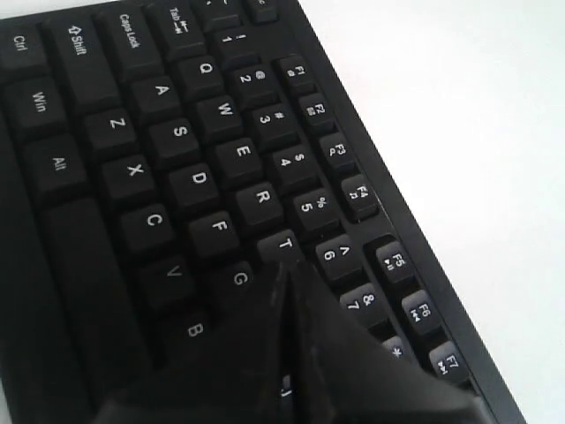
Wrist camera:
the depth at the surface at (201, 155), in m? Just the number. 0.160
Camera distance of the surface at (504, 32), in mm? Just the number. 264
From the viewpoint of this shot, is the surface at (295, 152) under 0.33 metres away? yes
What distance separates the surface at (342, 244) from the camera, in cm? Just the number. 15.7
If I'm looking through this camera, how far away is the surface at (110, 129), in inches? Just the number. 6.0
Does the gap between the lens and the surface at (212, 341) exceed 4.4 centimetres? yes
